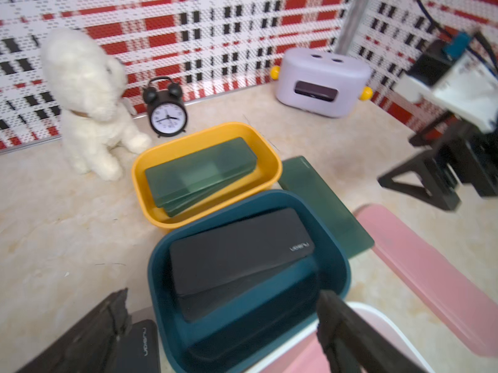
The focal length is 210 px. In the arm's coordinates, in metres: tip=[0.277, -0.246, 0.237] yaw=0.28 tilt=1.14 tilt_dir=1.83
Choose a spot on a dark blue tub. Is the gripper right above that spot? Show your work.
Dark blue tub: pixel (221, 343)
Going straight down, the gripper lands at: (214, 340)
Offset right in the image ≈ 0.008 m
Offset up in the image ≈ -0.003 m
Image right, in the arm's axes = (cos(yaw), sin(yaw)) = (cos(0.28), sin(0.28)) = (0.961, 0.276)
Image up, in the arm's axes = (-sin(yaw), cos(yaw)) = (-0.276, 0.961)
Move = offset right * image right + offset up * image up = 0.008 * (0.961, 0.276) + (-0.003) * (-0.276, 0.961) = (0.009, -0.001) m
New position = tip + move = (0.277, -0.246) + (0.009, -0.001) = (0.286, -0.247) m
Distance to move = sqrt(0.009^2 + (-0.001)^2) = 0.009 m
Lined up (within 0.02 m)? 0.009 < 0.02, so yes
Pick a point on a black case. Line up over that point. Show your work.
Black case: pixel (223, 254)
Going straight down, the gripper lands at: (214, 340)
Offset right in the image ≈ 0.011 m
Offset up in the image ≈ 0.085 m
Image right, in the arm's axes = (cos(yaw), sin(yaw)) = (cos(0.28), sin(0.28)) = (0.961, 0.276)
Image up, in the arm's axes = (-sin(yaw), cos(yaw)) = (-0.276, 0.961)
Move = offset right * image right + offset up * image up = 0.011 * (0.961, 0.276) + 0.085 * (-0.276, 0.961) = (-0.013, 0.085) m
New position = tip + move = (0.277, -0.246) + (-0.013, 0.085) = (0.264, -0.161) m
Distance to move = sqrt((-0.013)^2 + 0.085^2) = 0.086 m
Lined up already (within 0.02 m)? 0.086 >= 0.02, so no
